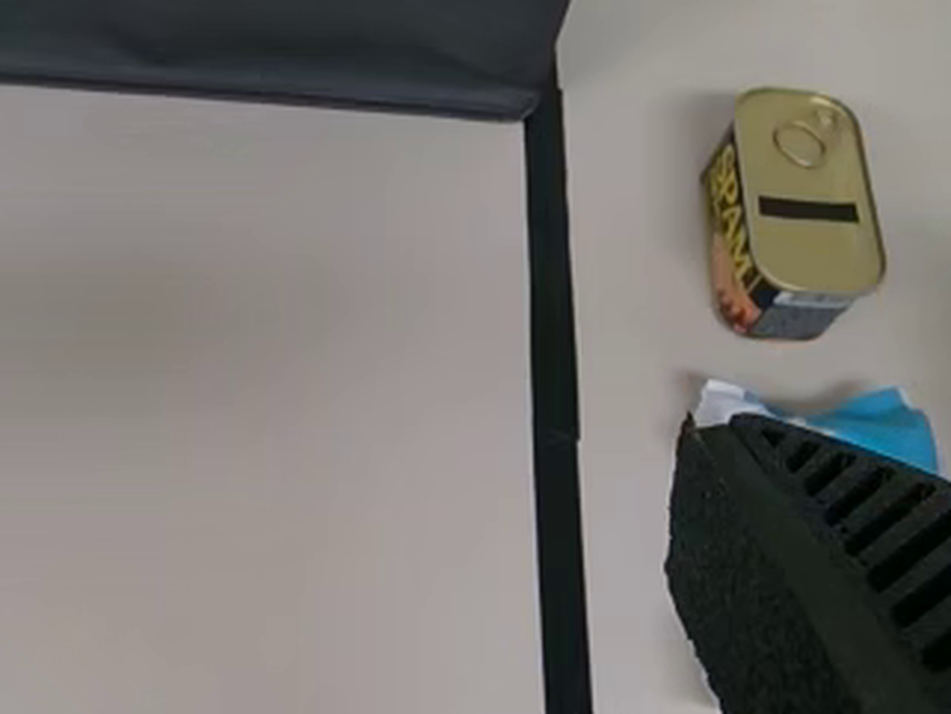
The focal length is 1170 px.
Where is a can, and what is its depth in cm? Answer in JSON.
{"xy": [786, 179], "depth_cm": 48.2}
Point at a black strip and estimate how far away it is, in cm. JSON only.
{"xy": [549, 247], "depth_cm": 51.0}
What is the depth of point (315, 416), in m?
0.469
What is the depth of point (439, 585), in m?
0.444
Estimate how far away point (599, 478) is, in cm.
46.7
